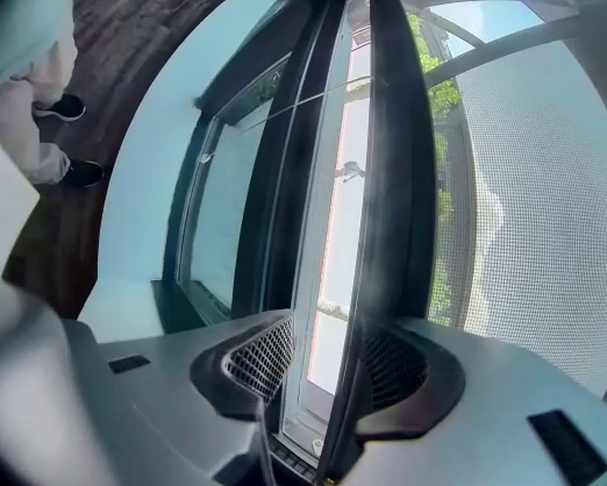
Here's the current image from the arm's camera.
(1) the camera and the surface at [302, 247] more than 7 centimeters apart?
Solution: yes
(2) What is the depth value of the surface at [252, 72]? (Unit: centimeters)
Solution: Close to 46.9 centimeters.
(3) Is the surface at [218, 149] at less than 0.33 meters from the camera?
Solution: no
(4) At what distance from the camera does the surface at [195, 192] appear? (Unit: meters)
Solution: About 0.792 meters.
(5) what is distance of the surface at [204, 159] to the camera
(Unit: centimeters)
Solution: It's about 78.7 centimeters away.
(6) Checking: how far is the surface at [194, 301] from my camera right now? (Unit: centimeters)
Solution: The depth is 61.6 centimeters.
